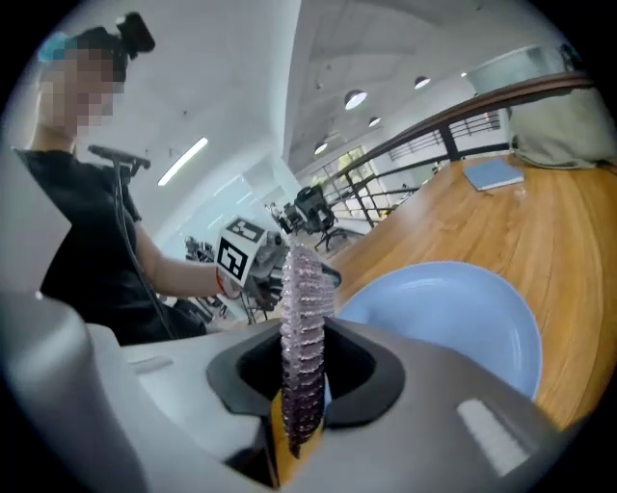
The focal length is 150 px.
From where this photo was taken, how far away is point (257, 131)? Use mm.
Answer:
Approximately 2710 mm.
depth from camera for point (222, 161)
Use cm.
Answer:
Approximately 271.3 cm.
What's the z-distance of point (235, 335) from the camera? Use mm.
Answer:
Approximately 69 mm.
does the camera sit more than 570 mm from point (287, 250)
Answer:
No.
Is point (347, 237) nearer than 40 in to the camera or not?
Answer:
No.
